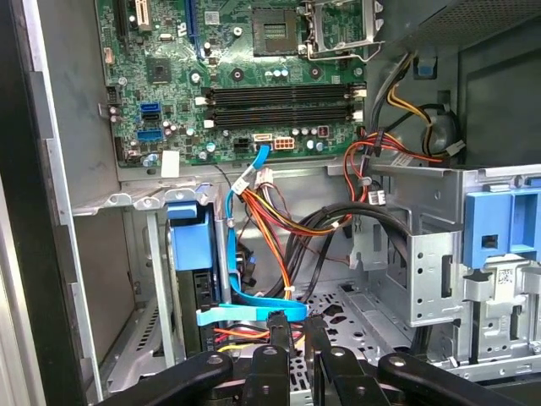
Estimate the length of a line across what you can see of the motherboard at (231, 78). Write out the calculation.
True span ~ 24.7 cm
Edges: (105, 84), (364, 72)
Span in pixels = sqrt((364 - 105)**2 + (84 - 72)**2) = 259 px
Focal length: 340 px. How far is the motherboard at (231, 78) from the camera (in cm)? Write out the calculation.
Distance = focal length * true span / span in pixels = 340 * 24.7 / 259 = 32.4 cm
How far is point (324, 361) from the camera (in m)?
0.109
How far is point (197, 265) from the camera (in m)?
0.197
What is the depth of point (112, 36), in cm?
30.1
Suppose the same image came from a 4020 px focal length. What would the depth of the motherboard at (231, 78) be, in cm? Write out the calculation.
Distance = focal length * true span / span in pixels = 4020 * 24.7 / 259 = 383.4 cm
